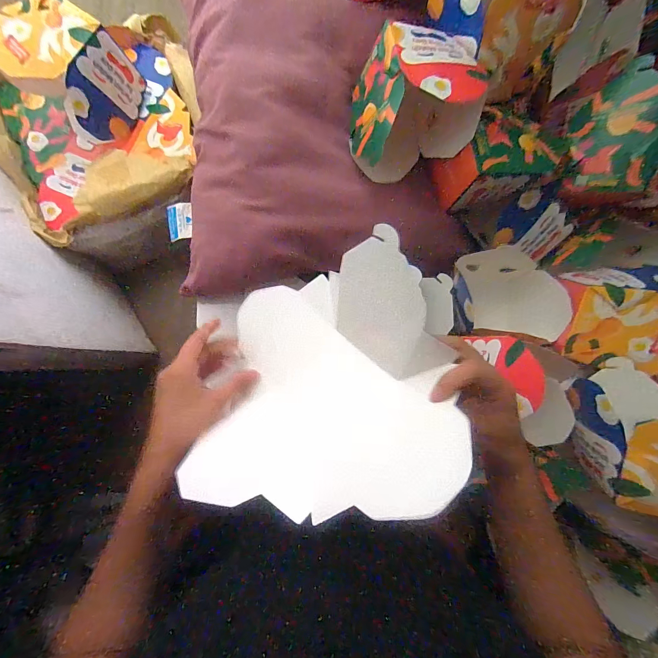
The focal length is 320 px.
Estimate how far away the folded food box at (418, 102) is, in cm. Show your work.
Opposite edges: (394, 20), (394, 182)
True span ~ 17.8 cm
Span in the image = 182 - 20 = 162 px
Depth = focal length * true span / span in the image = 320 * 17.8 / 162 = 35.2 cm
